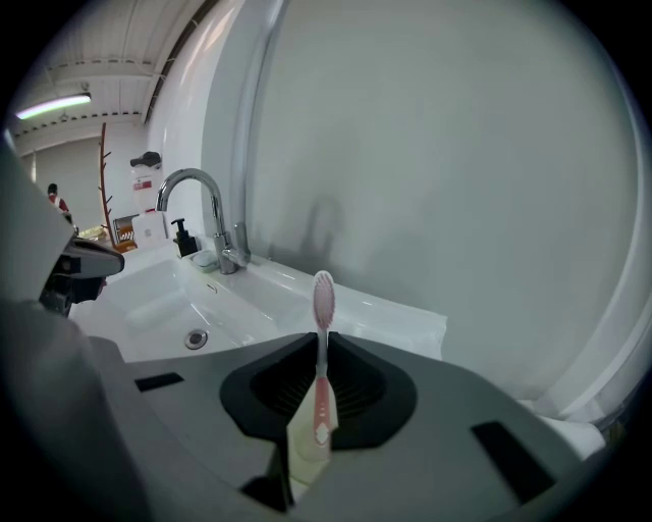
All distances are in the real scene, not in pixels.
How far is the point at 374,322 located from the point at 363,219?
24.9cm

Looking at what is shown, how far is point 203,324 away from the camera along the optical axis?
0.35 metres

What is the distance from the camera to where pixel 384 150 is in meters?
0.31

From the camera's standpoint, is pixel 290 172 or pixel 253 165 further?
pixel 253 165

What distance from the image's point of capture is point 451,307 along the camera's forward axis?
0.33 meters

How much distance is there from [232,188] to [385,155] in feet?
1.92

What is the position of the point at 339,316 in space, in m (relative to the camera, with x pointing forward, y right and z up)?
(0.290, 0.026, -0.113)

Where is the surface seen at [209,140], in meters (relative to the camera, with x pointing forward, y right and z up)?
(0.393, -0.426, 0.432)

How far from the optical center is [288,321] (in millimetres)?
273

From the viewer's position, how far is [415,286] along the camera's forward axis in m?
0.36

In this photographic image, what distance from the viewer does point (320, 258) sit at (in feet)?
1.56

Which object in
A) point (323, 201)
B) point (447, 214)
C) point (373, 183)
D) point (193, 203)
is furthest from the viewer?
point (193, 203)

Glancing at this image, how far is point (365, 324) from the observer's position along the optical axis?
10.79 inches

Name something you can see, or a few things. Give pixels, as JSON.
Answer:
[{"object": "toothbrush", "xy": [322, 299]}]

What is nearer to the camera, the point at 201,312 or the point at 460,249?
the point at 460,249

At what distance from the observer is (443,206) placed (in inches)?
11.29

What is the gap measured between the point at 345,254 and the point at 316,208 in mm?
159

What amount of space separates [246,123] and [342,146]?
1.572ft
